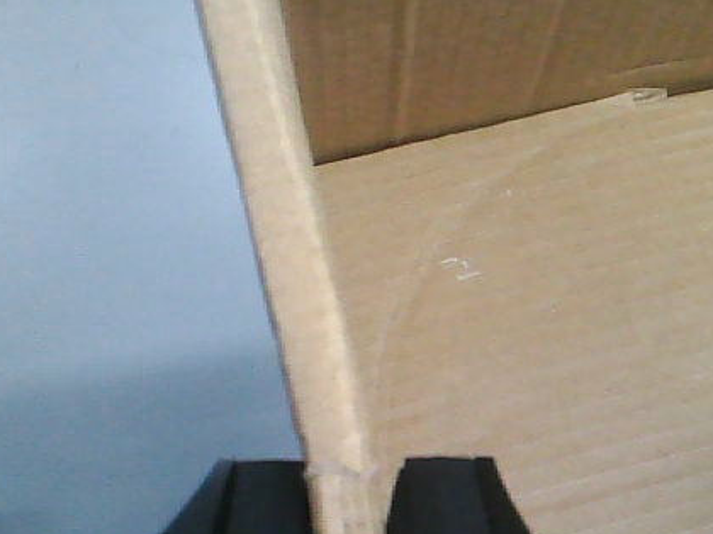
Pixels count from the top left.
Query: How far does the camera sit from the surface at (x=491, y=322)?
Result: 303 mm
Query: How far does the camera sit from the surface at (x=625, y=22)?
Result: 303 mm
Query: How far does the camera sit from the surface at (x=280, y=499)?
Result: 96 mm
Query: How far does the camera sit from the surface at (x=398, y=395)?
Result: 291 mm
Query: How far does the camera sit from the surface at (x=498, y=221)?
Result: 321 mm
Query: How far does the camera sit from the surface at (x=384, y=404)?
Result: 289 mm
